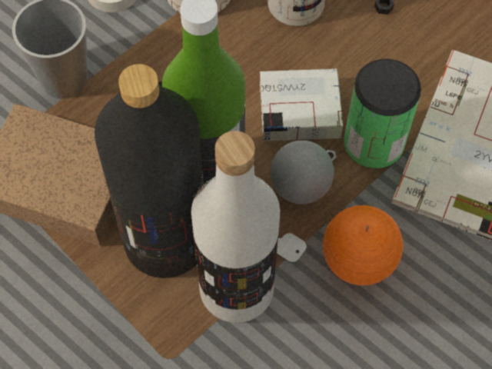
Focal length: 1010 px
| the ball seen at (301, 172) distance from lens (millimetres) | 1020 |
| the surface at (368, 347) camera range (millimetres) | 1005 |
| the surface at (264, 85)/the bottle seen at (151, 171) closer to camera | bottle seen at (151, 171) |
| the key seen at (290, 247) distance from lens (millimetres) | 1048 |
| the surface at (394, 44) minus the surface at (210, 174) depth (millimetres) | 160 |
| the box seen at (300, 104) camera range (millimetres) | 1094 |
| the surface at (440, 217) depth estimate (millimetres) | 1061 |
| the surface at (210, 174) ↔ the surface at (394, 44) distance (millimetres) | 302 |
